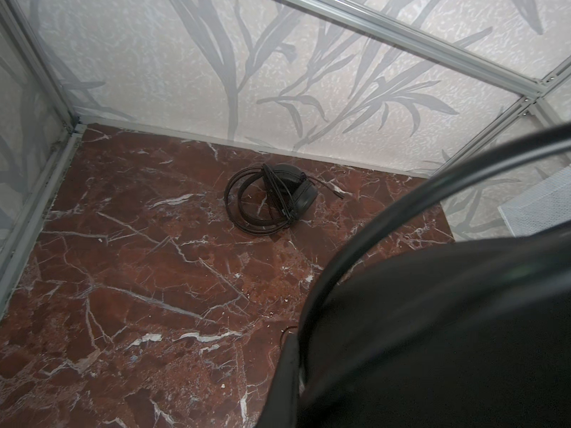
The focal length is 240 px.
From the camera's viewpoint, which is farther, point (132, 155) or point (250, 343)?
point (132, 155)

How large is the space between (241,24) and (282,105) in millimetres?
201

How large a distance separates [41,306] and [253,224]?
39.9 cm

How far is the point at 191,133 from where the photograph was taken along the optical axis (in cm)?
70.9

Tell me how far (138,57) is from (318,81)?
0.409 meters

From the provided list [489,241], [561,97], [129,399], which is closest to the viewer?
[489,241]

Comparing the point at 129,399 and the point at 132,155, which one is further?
the point at 132,155

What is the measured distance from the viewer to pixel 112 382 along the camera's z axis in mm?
431

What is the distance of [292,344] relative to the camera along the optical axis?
0.084m

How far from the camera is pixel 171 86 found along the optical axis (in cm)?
61.4

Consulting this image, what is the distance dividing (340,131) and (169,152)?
0.496 meters

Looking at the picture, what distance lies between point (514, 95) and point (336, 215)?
2.038 feet

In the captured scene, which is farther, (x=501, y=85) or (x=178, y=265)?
(x=501, y=85)

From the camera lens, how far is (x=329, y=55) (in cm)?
55.6

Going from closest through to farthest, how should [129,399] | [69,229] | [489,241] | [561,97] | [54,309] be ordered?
1. [489,241]
2. [129,399]
3. [54,309]
4. [69,229]
5. [561,97]

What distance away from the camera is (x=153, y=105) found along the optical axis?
2.147 ft

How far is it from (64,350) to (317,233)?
21.12 inches

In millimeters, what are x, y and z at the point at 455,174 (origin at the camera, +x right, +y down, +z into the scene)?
(40, -9, 53)

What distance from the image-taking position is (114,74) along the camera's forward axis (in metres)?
0.585

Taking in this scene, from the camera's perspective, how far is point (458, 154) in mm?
840

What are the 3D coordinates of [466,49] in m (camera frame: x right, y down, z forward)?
(0.442, -0.375, 0.545)

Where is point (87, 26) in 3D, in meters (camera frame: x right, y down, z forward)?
(-0.382, -0.342, 0.504)

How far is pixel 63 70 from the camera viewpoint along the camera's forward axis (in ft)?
1.875
